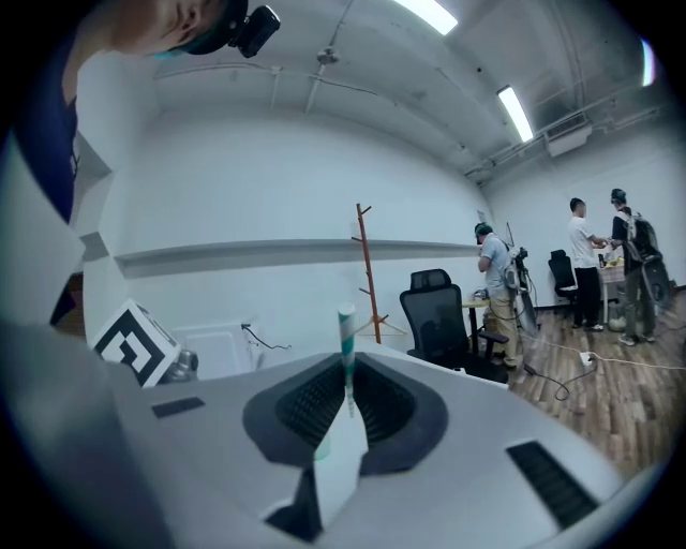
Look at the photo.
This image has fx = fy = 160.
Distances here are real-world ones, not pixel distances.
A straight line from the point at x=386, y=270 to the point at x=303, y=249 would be 795 millimetres long.
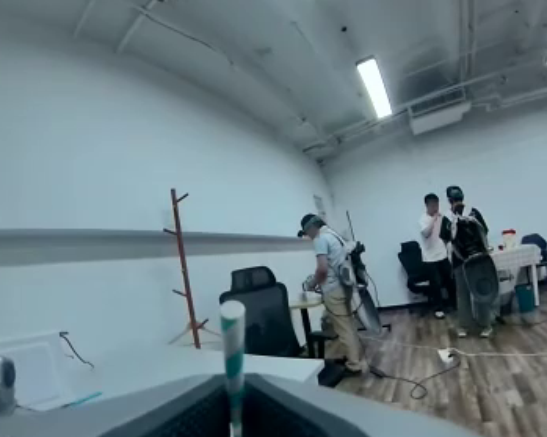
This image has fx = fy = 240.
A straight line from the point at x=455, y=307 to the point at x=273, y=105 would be 3608 millimetres long.
